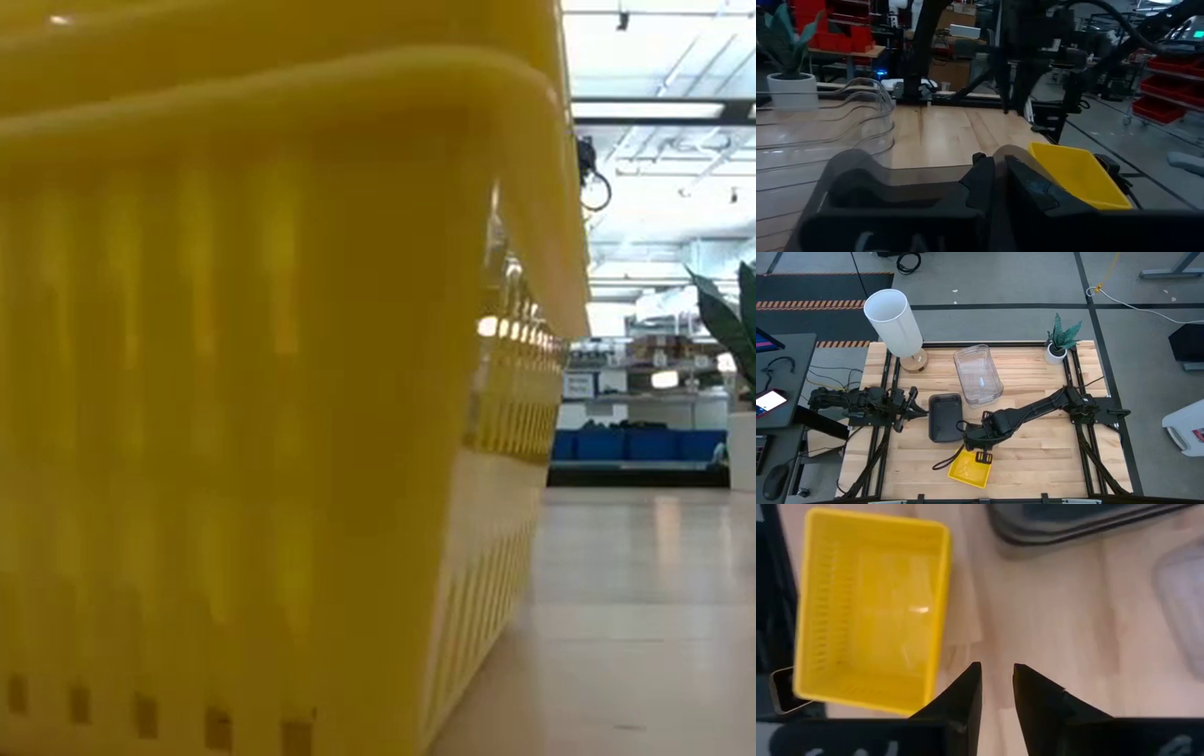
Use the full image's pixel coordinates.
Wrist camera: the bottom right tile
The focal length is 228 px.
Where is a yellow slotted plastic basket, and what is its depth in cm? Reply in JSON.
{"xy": [871, 615], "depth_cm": 24.5}
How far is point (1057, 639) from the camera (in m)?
0.24
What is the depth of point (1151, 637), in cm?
23.7
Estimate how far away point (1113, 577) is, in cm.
23.2
